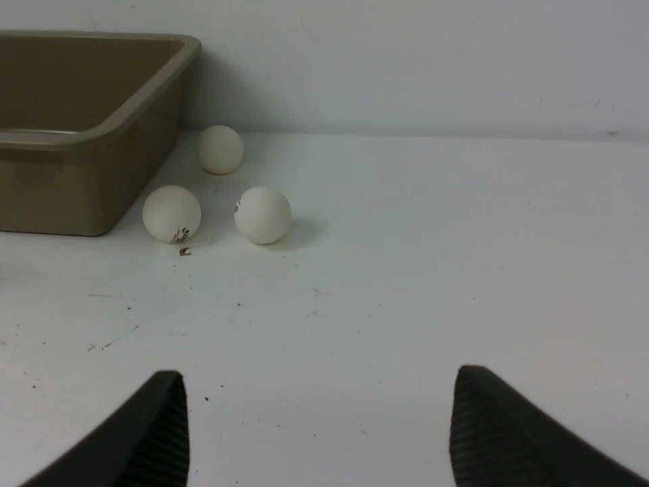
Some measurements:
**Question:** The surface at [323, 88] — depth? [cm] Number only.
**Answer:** 56.8

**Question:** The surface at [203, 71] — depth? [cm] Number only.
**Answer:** 57.1

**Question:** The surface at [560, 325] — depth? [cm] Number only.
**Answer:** 36.3

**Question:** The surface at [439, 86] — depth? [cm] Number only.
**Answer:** 55.7

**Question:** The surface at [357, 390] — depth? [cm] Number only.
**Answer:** 32.1

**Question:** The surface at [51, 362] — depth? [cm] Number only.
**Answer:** 33.8

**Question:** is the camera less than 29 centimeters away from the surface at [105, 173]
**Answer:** No.

